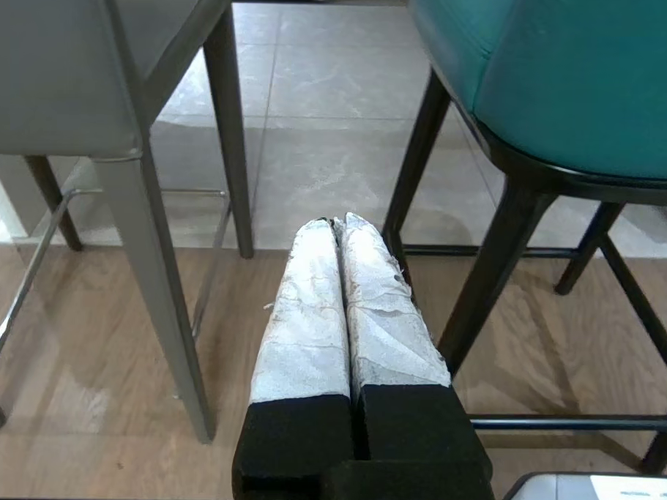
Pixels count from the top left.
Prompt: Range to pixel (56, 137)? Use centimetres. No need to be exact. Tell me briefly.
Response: In camera coordinates, pixel (56, 137) has a depth of 36 centimetres.

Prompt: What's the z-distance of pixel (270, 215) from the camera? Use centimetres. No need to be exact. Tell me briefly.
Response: The distance from the camera to pixel (270, 215) is 115 centimetres.

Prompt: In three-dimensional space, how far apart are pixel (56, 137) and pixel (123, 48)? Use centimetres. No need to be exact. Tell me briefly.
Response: The distance separating pixel (56, 137) and pixel (123, 48) is roughly 9 centimetres.

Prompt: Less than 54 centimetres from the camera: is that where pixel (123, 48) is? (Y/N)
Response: Y

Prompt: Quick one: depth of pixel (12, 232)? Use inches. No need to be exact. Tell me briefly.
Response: Along the camera's viewing axis, pixel (12, 232) is 40 inches out.

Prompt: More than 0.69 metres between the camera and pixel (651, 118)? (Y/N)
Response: N

